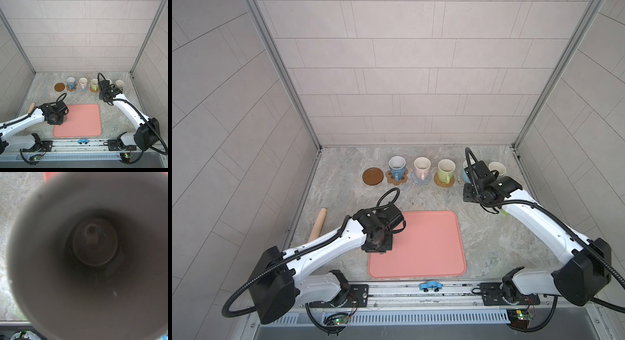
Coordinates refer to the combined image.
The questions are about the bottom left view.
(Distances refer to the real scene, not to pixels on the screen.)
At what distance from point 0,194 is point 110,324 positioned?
0.194 m

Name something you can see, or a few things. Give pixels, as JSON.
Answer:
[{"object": "dark grey mug", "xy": [94, 259]}]

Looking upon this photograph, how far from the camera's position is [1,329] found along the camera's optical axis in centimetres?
20.8

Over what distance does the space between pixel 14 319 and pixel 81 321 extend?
0.754ft

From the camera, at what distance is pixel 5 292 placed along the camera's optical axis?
190mm

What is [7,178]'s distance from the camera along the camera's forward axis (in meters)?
0.135

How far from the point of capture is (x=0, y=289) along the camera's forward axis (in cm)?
18.9

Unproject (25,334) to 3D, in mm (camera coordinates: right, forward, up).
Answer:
(-118, 197, -150)

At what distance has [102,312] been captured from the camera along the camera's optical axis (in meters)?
0.063

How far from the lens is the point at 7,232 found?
6.11 inches

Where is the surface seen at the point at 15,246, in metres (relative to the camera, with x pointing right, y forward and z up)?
(-0.035, 0.053, 0.004)

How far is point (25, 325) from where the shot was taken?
20.6 cm

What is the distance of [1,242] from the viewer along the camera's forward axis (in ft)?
0.527

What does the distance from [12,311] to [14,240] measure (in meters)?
0.218
